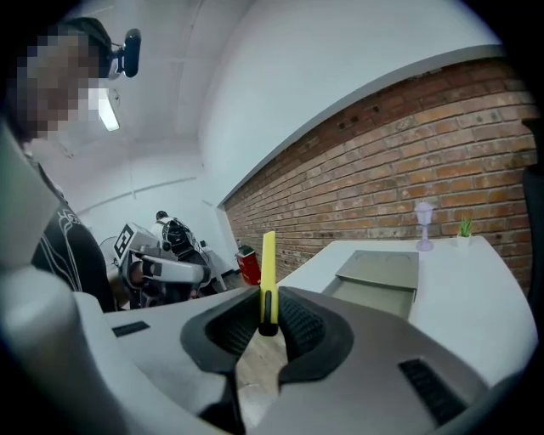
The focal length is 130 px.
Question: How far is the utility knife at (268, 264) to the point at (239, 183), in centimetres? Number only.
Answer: 131.2

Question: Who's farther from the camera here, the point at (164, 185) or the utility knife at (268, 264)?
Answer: point at (164, 185)

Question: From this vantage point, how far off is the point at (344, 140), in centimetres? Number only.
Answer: 54.1

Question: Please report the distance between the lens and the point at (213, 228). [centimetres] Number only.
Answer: 226.4

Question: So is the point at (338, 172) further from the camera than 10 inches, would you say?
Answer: Yes.

